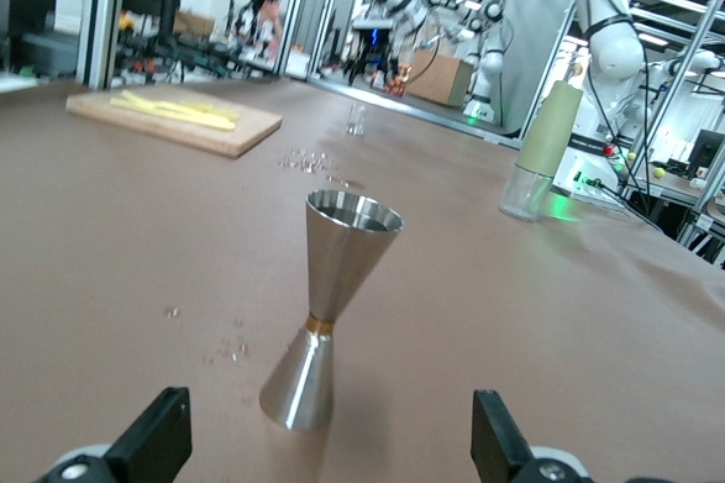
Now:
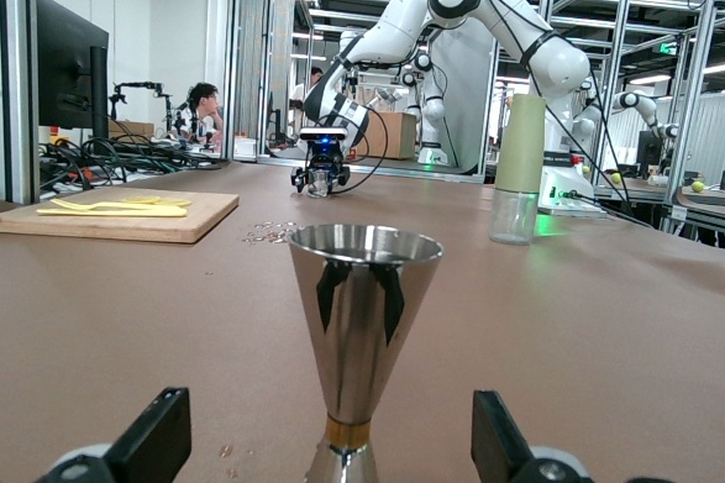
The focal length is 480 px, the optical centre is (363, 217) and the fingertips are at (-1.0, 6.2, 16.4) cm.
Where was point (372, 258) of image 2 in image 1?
[358, 220]
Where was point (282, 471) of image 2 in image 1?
[273, 343]
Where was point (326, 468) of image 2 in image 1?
[301, 344]
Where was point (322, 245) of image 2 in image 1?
[328, 203]
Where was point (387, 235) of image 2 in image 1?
[372, 205]
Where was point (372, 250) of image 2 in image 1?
[360, 213]
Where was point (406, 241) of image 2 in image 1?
[383, 213]
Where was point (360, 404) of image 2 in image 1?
[329, 306]
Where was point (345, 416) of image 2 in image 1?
[319, 311]
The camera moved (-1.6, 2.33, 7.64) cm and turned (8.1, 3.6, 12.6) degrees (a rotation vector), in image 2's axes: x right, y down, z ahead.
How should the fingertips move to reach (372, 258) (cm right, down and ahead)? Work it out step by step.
In image 1: (358, 220)
Lens distortion: small
With the camera's turn undone = (358, 220) rotated by (-8.1, -3.6, -12.6) degrees = (336, 292)
Parallax in x = 336 − 372 = -36 px
Pixels from centre = 336 − 363 = -27 px
Depth = (focal length × move right − pixels from centre × move ahead) ÷ parallax = (480 × (-1.6) − (-27) × 7.64) ÷ (-36) = (-768 − (-206.28)) ÷ (-36) = -561.72 ÷ (-36) = 15.6 cm
Right of the camera = (x − centre x) × depth ÷ focal length = (372 − 363) × 15.6 ÷ 480 = 0.3 cm
Down from the camera = (y − centre y) × depth ÷ focal length = (258 − 217) × 15.6 ÷ 480 = 1.3 cm
From the fingertips = (right, down, depth) − fingertips = (0.3, 1.3, 15.6) − (-1.0, 6.2, 16.4) = (1.3, -4.9, -0.8) cm
If I closed now, would that point be between the fingertips? no
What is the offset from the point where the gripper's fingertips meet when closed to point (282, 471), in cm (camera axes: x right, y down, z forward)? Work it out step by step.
In image 1: (273, 343)
Lens distortion: small
With the camera's turn undone = (273, 343) rotated by (-8.1, -3.6, -12.6) degrees = (276, 442)
Parallax in y = 442 − 471 = -29 px
Pixels from centre = 442 − 217 = 225 px
Depth = (focal length × move down − pixels from centre × move ahead) ÷ parallax = (480 × 2.33 − 225 × 7.64) ÷ (-29) = (1118.4 − 1719) ÷ (-29) = -600.6 ÷ (-29) = 20.7 cm
Right of the camera = (x − centre x) × depth ÷ focal length = (282 − 363) × 20.7 ÷ 480 = -3.5 cm
Down from the camera = (y − centre y) × depth ÷ focal length = (471 − 217) × 20.7 ÷ 480 = 11.0 cm
From the fingertips = (right, down, depth) − fingertips = (-3.5, 11.0, 20.7) − (-1.0, 6.2, 16.4) = (-2.5, 4.8, 4.3) cm
If I closed now, would that point be between the fingertips? no
